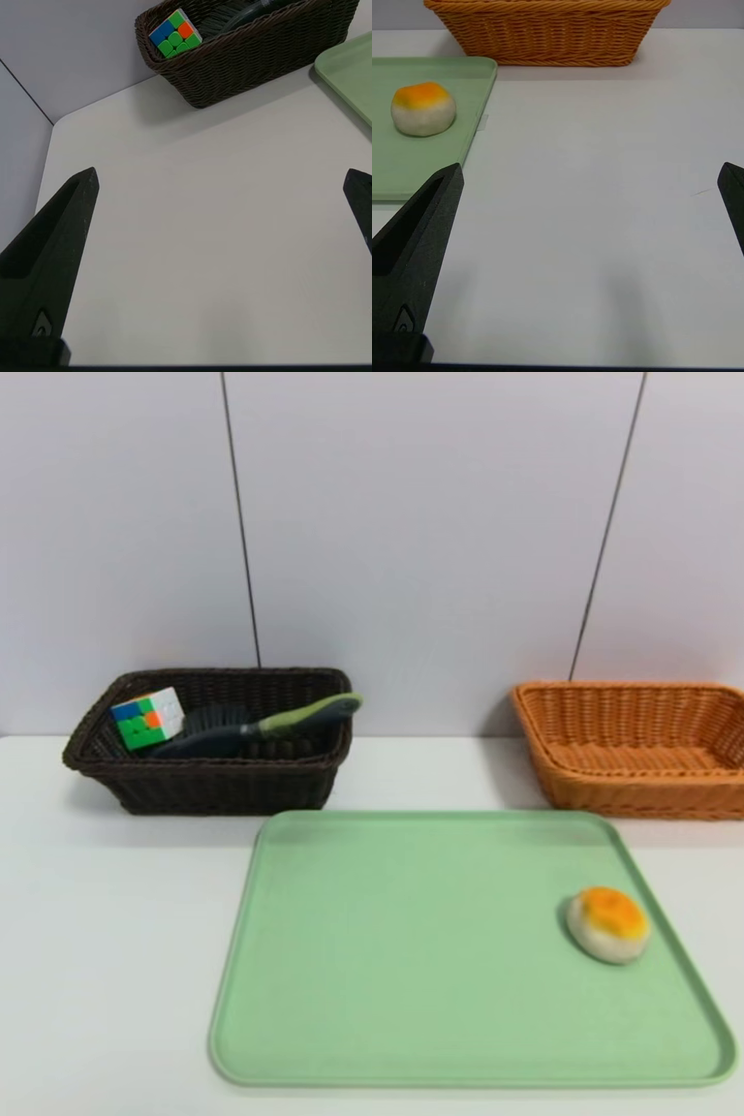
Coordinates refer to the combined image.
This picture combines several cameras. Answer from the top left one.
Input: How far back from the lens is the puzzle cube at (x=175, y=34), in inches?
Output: Roughly 18.4 in from the viewpoint.
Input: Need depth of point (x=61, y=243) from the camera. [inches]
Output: Looks like 3.5 in.
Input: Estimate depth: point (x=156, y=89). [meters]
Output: It's about 0.562 m away.
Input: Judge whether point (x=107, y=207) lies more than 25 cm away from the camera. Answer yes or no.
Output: yes
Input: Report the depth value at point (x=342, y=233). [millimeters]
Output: Its depth is about 281 mm.
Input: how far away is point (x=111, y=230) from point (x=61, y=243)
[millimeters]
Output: Straight line: 302 mm.
